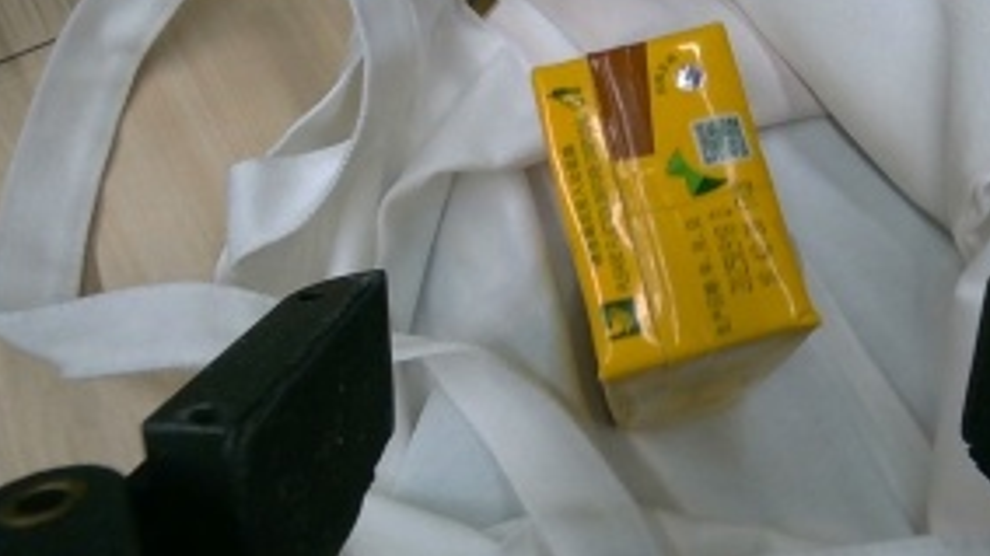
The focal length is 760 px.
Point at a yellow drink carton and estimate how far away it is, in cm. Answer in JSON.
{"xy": [701, 312], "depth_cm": 13.4}
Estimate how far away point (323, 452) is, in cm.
7.7
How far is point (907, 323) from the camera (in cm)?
24.7
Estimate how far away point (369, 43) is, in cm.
19.3
